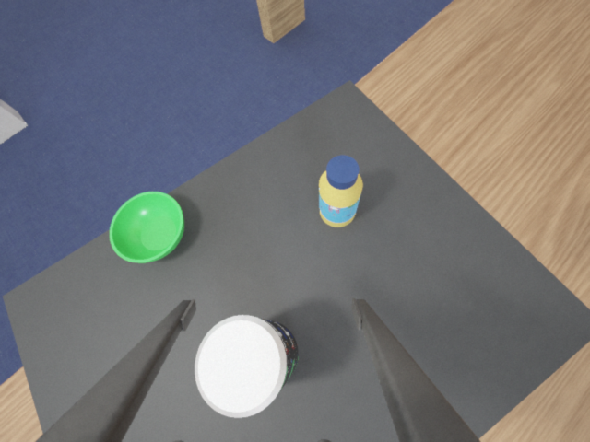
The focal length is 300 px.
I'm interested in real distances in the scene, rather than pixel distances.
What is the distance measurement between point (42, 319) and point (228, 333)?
290 mm

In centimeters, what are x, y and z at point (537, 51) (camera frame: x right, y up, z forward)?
(35.0, 24.5, 43.5)

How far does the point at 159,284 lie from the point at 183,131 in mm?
1136

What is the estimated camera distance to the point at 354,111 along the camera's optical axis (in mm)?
424

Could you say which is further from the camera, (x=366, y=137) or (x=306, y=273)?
(x=366, y=137)

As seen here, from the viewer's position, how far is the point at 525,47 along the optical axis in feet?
1.44

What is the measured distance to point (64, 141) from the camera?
1.38m

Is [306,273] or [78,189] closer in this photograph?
[306,273]

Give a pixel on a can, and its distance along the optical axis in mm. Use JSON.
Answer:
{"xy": [244, 365], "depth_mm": 210}

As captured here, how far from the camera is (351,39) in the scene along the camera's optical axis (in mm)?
1446

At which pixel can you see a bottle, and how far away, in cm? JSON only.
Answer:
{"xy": [339, 191], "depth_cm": 29.0}

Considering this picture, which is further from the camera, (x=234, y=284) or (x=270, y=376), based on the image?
(x=234, y=284)

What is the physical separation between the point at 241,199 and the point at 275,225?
0.06 metres

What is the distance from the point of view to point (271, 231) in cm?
37.3

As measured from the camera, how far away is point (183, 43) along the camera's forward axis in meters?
1.53

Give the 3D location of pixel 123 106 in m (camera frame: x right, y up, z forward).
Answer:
(-0.805, 0.540, 1.420)

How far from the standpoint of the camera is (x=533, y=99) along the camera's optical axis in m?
0.41

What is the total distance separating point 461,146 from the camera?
15.43 inches

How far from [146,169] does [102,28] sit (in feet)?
3.21

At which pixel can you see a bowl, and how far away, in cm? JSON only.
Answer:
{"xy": [147, 227], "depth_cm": 38.4}
